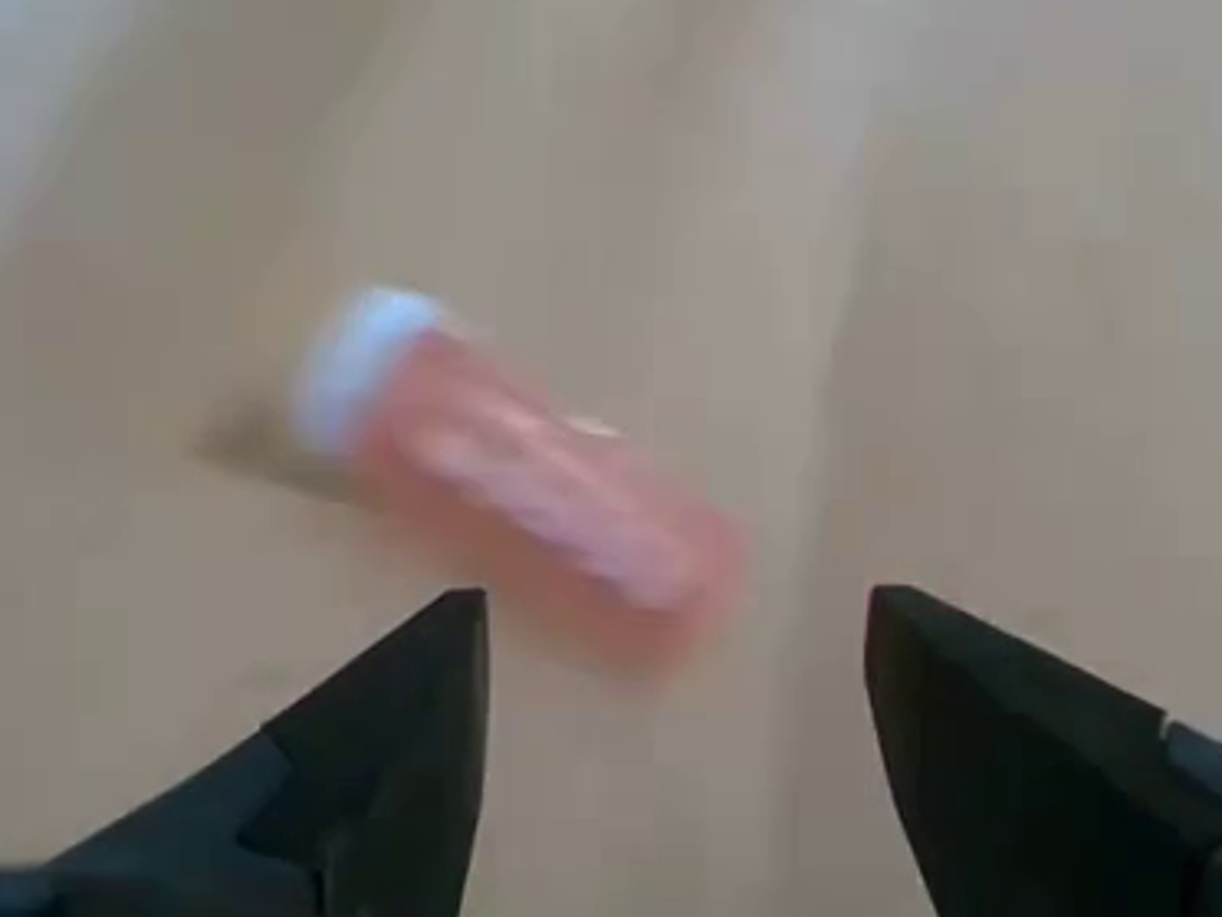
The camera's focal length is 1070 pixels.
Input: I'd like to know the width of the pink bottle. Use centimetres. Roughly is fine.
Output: 3
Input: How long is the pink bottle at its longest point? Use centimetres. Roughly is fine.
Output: 8
